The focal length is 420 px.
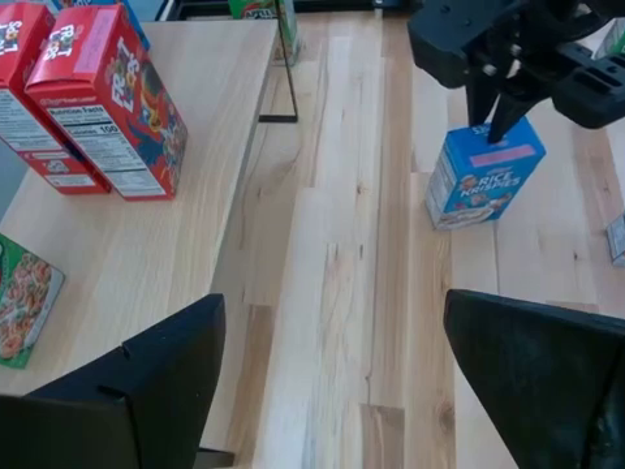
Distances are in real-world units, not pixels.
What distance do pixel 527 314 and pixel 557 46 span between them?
0.264m

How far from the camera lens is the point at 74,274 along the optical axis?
0.309 metres

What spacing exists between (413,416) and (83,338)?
0.282 m

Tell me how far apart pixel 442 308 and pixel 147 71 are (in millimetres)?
335

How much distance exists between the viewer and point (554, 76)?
10.61 inches

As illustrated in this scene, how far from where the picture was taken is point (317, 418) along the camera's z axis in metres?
0.384

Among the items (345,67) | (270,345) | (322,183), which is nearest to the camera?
(270,345)

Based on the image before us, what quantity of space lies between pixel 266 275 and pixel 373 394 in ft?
0.532

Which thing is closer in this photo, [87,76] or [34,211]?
[87,76]

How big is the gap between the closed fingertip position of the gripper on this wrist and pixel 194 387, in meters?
0.041

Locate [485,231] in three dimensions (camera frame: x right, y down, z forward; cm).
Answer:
(18.3, -0.3, 45.7)

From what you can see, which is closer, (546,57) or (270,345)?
(546,57)

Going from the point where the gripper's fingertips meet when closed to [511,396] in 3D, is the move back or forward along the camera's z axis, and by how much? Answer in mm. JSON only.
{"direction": "back", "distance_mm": 28}

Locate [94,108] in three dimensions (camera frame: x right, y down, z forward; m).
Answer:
(-0.129, -0.074, 0.243)

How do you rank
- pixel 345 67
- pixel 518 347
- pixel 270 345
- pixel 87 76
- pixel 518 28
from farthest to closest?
1. pixel 345 67
2. pixel 270 345
3. pixel 518 28
4. pixel 87 76
5. pixel 518 347

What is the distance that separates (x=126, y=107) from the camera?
0.869 ft

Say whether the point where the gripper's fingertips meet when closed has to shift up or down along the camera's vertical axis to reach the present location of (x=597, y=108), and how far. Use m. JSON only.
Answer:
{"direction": "up", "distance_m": 0.091}

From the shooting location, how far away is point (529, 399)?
3.01 inches

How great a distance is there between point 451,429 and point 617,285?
0.217 metres

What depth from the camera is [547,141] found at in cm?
50.4

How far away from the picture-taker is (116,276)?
30.5cm

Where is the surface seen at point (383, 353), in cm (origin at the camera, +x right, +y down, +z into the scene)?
(6.8, 11.4, 40.7)

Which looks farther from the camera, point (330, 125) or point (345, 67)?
point (345, 67)

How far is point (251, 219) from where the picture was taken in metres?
0.492

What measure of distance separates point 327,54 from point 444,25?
1.264ft

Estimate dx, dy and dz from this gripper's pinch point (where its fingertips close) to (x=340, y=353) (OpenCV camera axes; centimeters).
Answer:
(2.2, 9.6, 30.1)

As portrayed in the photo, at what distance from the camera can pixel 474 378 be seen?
0.094 metres
